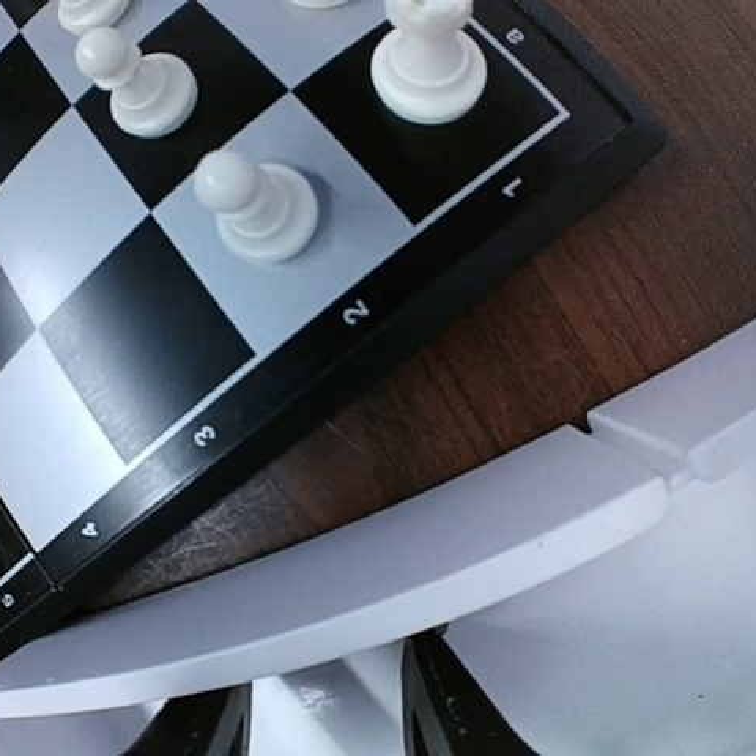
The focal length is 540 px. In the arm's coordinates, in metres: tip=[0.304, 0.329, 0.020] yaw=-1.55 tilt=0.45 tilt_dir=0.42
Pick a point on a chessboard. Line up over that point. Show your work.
Chessboard: at (49, 369)
Where the gripper would land: (331, 647)
Gap right in the picture ~ -0.049 m
Gap up in the picture ~ 0.056 m
Picture right, in the arm's axes = (cos(yaw), sin(yaw)) = (cos(-1.55), sin(-1.55)) = (0.021, -1.000)
Picture up, in the arm's axes = (-sin(yaw), cos(yaw)) = (1.000, 0.021)
Move = gap right * picture right + gap up * picture up = -0.049 * (0.021, -1.000) + 0.056 * (1.000, 0.021) = (0.055, 0.050) m
Target = tip + move = (0.304, 0.329) + (0.055, 0.050) = (0.359, 0.379) m
Distance to move = sqrt(0.055**2 + 0.050**2) = 0.074 m
Lined up before moving (within 0.02 m)? 0.074 >= 0.02, so no
